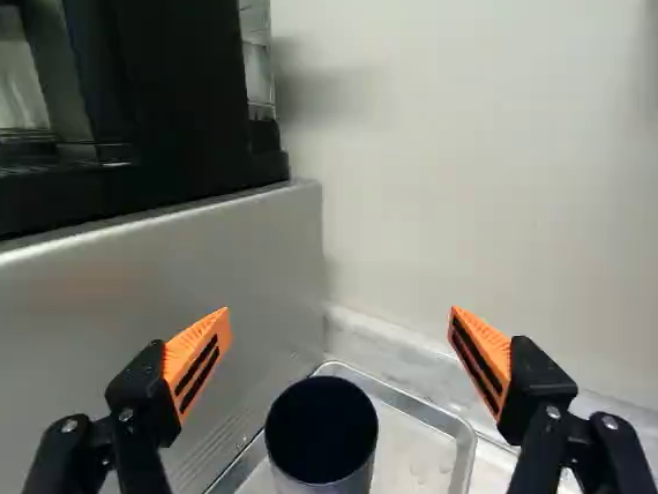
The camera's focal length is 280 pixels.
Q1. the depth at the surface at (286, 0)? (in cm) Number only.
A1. 38.0

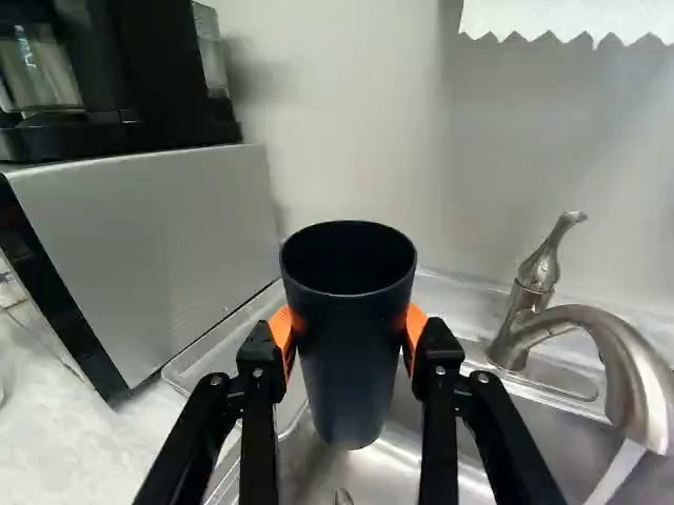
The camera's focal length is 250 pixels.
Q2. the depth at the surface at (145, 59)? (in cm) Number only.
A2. 30.6

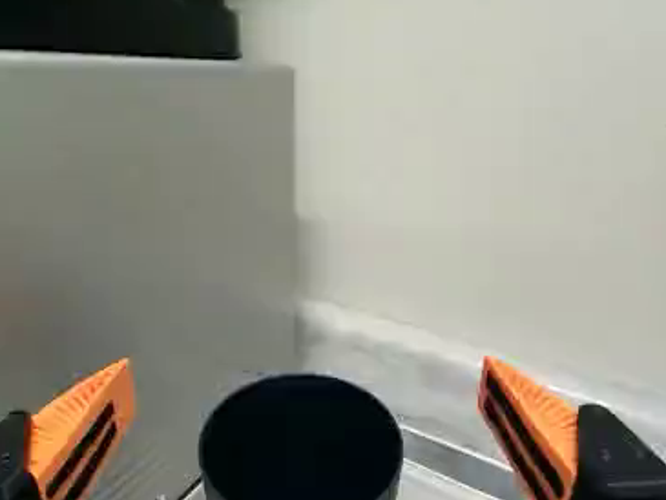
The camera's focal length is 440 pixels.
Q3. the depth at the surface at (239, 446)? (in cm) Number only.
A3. 21.3

